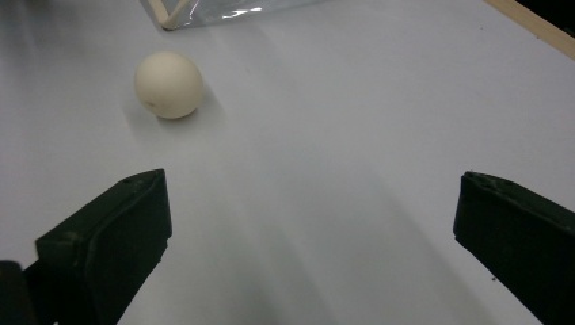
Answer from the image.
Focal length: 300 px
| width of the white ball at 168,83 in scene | 3.7 cm |
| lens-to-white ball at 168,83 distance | 16.4 cm |
